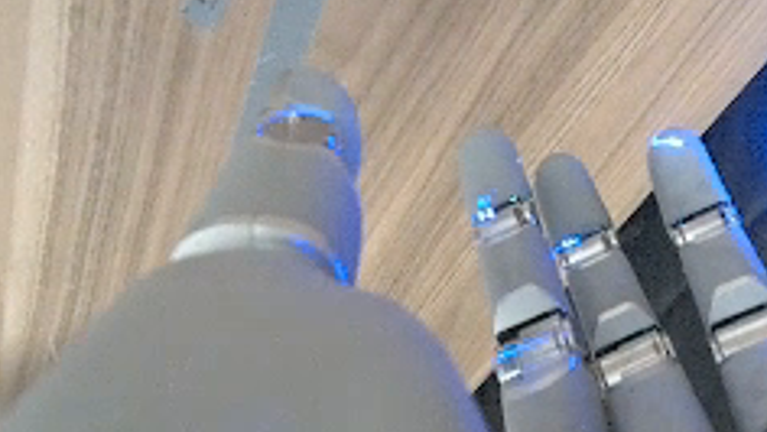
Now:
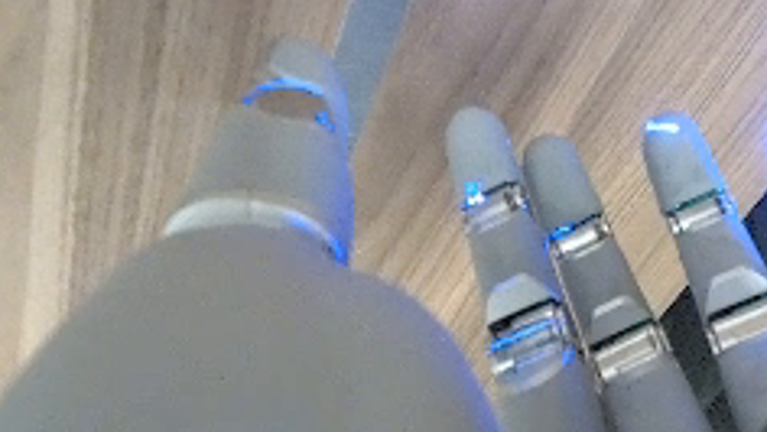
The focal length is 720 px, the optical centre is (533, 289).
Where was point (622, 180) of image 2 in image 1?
[593, 58]
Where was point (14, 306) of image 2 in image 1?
[15, 95]
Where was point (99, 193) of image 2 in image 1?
out of view
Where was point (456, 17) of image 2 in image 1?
out of view
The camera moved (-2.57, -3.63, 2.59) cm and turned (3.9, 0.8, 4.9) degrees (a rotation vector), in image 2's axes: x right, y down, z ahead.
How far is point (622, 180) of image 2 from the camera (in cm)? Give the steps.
Match in image 1: (593, 58)
Lens distortion: small, but non-square pixels can throw off triangulation
Depth by eye ≈ 34.7 cm
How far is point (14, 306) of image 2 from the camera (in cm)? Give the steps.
Match in image 1: (15, 95)
Lens distortion: small, but non-square pixels can throw off triangulation
Depth by eye ≈ 23.9 cm
